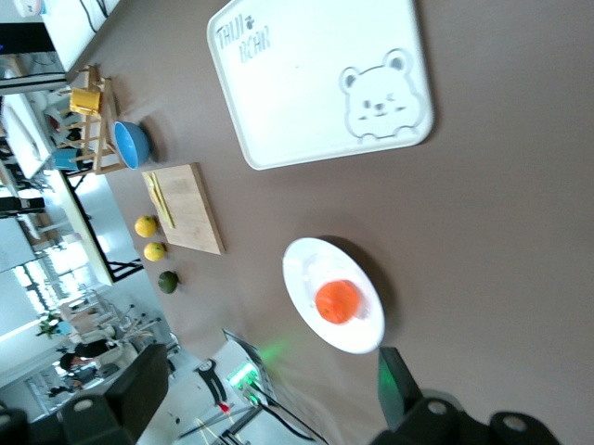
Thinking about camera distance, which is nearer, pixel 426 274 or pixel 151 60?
pixel 426 274

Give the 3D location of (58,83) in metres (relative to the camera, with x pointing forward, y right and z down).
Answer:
(1.294, -0.878, -0.511)

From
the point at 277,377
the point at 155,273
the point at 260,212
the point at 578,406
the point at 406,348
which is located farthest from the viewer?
the point at 155,273

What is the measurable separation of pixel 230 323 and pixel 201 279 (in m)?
0.163

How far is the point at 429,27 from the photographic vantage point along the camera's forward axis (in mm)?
380

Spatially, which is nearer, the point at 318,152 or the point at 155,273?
the point at 318,152

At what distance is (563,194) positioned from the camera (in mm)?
350

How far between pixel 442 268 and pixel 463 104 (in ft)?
0.701

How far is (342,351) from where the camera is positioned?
2.378 feet

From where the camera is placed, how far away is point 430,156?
0.434 metres

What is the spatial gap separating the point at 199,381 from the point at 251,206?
552 millimetres

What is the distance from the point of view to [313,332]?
0.777 metres

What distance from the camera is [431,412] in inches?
4.01

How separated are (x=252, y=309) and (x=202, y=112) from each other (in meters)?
0.503

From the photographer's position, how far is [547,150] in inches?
13.63

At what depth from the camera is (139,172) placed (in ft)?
3.785

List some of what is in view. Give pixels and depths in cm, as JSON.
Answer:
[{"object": "plate", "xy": [311, 263], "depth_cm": 66.3}]

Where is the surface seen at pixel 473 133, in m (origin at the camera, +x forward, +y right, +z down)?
(0.389, 0.190, -0.098)
